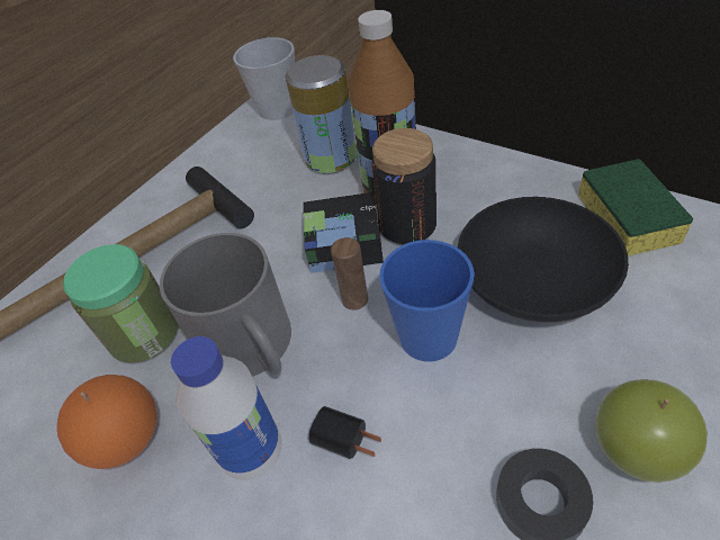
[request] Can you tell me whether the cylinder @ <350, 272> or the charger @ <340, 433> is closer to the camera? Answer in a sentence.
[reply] It looks like the charger is nearer.
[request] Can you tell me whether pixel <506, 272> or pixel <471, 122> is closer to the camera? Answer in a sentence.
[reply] It looks like pixel <506, 272> is nearer.
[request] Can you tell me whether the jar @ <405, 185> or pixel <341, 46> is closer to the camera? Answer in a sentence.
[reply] It looks like the jar @ <405, 185> is nearer.
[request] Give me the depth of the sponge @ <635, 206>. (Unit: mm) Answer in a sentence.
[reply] The sponge @ <635, 206> sits about 542mm away.
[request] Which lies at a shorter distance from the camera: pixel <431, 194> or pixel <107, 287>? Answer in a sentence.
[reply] Pixel <107, 287> is the nearer one.
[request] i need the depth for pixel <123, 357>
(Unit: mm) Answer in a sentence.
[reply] I'd say 515mm.
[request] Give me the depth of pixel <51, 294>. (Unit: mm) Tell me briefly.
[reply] Roughly 569mm.
